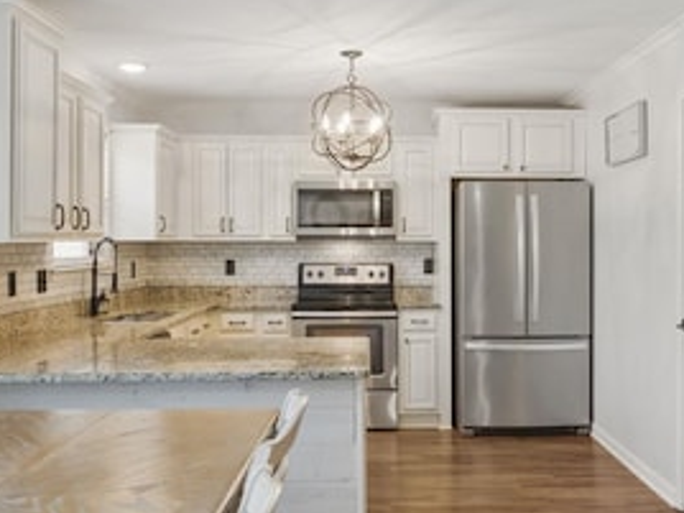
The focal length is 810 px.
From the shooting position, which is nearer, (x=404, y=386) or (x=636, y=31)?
(x=636, y=31)

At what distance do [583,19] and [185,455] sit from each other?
2.79 m

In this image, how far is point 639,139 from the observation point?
433 centimetres

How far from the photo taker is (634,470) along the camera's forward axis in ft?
14.6

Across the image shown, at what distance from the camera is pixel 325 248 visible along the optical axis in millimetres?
6124

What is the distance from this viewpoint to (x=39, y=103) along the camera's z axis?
3.40m

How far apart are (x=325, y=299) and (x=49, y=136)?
9.25 ft

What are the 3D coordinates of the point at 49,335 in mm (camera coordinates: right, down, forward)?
(-1467, 398, 4183)

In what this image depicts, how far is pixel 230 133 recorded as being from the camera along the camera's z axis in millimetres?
6027

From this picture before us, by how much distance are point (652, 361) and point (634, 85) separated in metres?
1.54

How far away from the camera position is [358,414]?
3058 mm

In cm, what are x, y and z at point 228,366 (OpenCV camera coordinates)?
(-41, 40, 297)

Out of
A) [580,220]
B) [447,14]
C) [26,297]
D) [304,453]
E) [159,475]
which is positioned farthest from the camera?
[580,220]

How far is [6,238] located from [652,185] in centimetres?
315

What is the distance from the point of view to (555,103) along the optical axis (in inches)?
229

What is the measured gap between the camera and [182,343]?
3.58m

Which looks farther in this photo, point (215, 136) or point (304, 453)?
point (215, 136)

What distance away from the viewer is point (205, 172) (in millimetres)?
5877

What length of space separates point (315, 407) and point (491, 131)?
304 centimetres

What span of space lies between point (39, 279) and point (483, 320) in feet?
8.98

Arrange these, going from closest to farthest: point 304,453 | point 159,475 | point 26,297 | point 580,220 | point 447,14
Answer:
point 159,475
point 304,453
point 447,14
point 26,297
point 580,220

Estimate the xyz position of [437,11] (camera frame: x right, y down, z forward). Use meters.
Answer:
(0.43, -1.09, 3.55)

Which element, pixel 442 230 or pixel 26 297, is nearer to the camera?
pixel 26 297
